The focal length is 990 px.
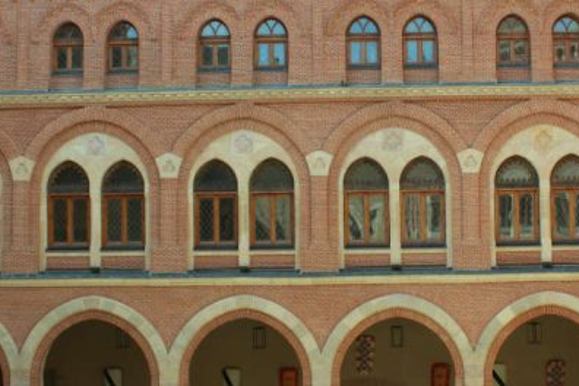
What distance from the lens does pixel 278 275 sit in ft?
71.2

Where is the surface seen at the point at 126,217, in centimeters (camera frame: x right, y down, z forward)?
(-364, 53, 2257)

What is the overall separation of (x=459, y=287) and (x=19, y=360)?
9.79 metres

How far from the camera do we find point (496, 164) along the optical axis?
21532 millimetres

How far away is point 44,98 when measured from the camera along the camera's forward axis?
887 inches

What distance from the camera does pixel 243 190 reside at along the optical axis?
22.1 meters

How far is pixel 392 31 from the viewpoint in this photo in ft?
71.2

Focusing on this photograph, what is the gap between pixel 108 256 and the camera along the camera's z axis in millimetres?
22449

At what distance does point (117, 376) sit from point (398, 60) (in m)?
10.8

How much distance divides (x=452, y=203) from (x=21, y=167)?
31.7 ft

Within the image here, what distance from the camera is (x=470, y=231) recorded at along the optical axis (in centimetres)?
2144

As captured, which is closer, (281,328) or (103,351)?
(281,328)

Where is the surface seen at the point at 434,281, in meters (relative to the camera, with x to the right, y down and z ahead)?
(3.17, 1.93, 21.33)

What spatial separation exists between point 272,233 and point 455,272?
4.15 metres

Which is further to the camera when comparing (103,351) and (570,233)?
(103,351)

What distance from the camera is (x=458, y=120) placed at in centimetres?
2158

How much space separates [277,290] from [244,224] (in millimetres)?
1633

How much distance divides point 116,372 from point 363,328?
23.9ft

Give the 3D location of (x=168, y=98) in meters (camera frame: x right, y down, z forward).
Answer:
(-2.66, -2.10, 22.18)

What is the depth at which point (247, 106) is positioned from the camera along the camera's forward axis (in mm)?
22013
